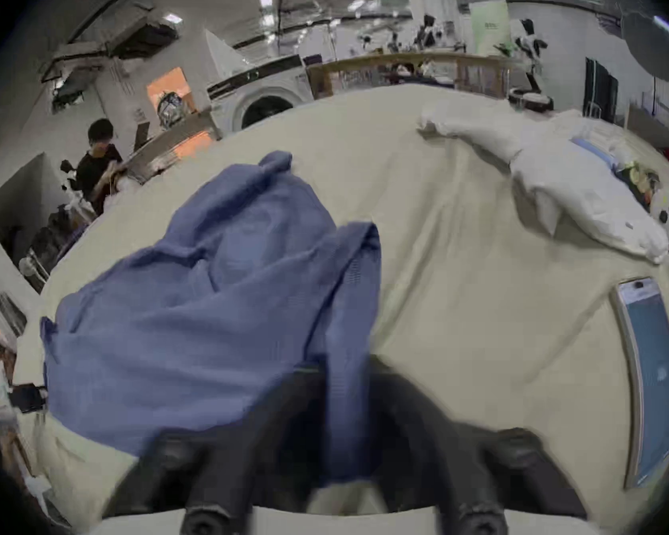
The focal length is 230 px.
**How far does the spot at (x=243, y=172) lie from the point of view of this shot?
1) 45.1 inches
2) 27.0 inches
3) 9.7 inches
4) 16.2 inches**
3

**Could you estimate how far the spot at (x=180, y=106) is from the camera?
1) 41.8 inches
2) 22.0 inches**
1

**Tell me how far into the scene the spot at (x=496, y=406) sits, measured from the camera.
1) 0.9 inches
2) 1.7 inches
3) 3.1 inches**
3

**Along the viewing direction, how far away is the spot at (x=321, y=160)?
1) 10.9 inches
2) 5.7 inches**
1

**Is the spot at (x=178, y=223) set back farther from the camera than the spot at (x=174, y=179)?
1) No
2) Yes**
1

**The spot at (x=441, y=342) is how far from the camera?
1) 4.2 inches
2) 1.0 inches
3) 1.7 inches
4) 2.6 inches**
1

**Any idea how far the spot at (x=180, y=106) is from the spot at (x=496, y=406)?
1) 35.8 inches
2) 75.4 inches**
2

